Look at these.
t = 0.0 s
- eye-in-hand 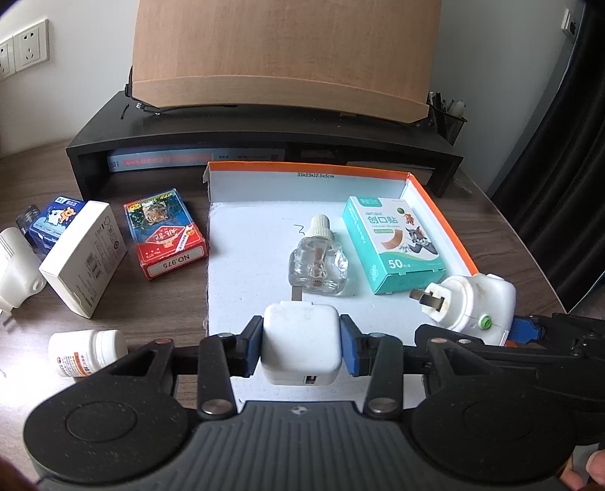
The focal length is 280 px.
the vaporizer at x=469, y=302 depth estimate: 13.7 centimetres
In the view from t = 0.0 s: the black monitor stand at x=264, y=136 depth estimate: 26.4 centimetres
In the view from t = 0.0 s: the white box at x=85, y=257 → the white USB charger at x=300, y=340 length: 16.7 centimetres
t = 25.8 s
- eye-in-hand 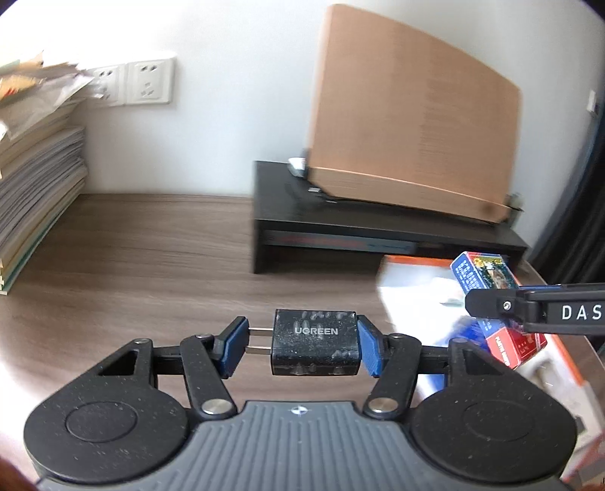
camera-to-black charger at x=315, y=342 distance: 12.8 centimetres
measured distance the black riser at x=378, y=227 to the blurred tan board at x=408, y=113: 17.2 centimetres
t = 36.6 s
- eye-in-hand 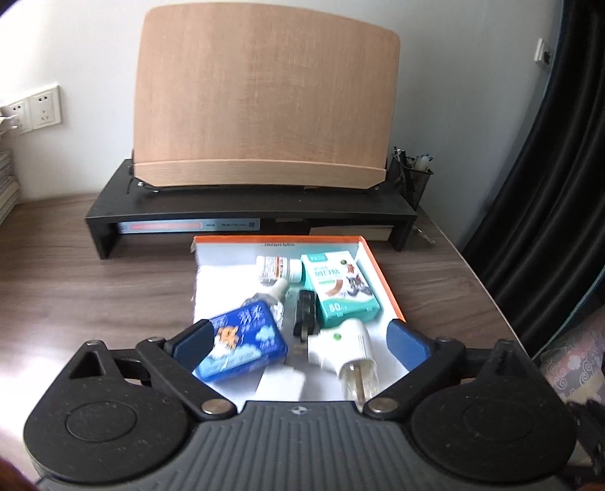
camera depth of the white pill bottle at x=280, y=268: 34.0 centimetres
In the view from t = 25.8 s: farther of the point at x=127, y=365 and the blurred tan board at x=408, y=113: The blurred tan board at x=408, y=113
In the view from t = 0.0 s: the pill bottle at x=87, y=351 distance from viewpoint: 13.4 centimetres
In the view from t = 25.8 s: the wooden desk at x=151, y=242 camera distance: 34.7 centimetres
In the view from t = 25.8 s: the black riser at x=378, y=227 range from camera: 33.0 centimetres
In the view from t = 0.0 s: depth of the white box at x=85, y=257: 16.4 centimetres
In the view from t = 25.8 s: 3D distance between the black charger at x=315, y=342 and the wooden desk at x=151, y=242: 30.9 centimetres
